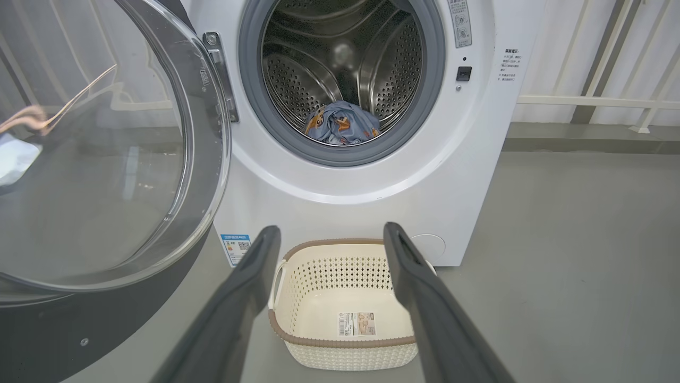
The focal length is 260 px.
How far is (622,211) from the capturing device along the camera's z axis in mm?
816

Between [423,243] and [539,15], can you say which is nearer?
[539,15]

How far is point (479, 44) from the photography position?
0.386 metres

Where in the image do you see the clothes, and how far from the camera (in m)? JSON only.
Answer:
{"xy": [342, 123], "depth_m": 0.582}

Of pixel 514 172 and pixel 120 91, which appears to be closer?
pixel 120 91

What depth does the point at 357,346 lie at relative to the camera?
0.348 m

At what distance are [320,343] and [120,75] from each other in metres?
0.388

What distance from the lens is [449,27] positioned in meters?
0.376

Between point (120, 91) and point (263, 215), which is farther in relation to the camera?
point (263, 215)

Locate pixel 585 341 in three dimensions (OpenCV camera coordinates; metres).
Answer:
(0.472, 0.296, 0.475)

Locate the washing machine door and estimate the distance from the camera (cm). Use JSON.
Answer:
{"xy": [106, 160], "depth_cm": 24.5}

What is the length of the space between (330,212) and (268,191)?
132mm

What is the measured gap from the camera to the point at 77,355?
22.7 centimetres

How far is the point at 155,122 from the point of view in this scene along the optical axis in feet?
0.968

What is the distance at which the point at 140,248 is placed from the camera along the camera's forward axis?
0.939 ft

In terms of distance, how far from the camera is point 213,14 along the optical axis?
366mm

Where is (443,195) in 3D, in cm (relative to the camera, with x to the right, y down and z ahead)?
(20.8, 1.8, 51.5)

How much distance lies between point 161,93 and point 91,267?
19.4cm

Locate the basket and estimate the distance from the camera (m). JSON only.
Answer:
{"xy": [345, 357], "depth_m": 0.376}

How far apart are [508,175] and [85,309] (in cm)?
124.3
